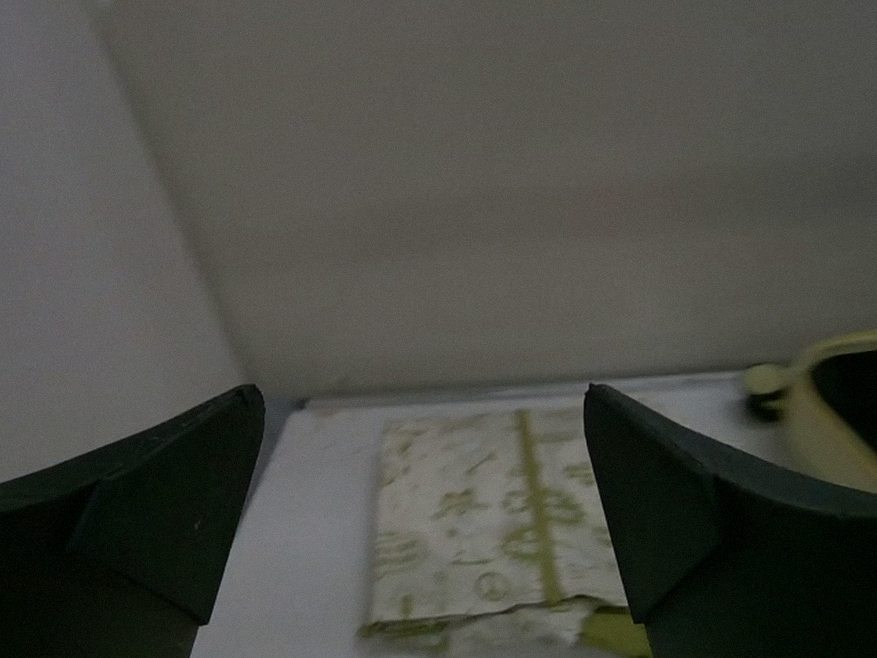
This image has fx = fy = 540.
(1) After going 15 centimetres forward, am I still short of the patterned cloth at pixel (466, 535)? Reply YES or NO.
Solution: NO.
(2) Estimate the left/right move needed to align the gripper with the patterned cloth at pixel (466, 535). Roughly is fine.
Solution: 3 centimetres right.
